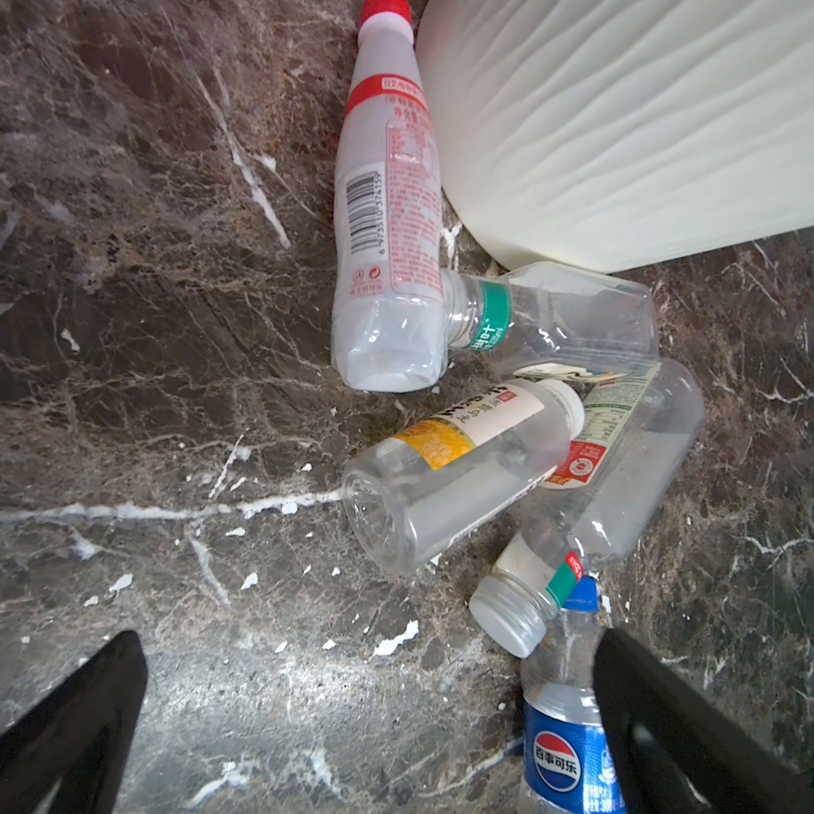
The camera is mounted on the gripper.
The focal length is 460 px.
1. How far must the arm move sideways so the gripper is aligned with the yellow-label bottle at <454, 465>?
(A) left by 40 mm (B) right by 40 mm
B
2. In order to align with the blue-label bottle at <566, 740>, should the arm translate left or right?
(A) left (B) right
B
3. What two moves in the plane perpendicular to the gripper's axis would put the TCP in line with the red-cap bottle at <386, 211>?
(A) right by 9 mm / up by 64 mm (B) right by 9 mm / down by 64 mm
A
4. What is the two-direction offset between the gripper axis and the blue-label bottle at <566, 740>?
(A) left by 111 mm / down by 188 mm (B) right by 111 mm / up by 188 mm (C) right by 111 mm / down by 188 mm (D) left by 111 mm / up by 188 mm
C
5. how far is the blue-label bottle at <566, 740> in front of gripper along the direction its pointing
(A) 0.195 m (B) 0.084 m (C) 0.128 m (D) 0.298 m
B
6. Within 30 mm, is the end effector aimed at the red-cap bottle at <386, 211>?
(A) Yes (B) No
B
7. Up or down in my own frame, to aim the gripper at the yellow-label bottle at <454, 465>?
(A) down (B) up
A
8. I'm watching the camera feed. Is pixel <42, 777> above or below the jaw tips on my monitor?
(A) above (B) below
B
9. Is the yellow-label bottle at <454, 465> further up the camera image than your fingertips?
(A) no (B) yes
B
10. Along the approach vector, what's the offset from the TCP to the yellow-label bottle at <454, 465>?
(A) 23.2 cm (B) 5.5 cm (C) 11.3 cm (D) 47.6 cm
C
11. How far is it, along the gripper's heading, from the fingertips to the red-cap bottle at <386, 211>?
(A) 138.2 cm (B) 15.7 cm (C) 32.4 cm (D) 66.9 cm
B
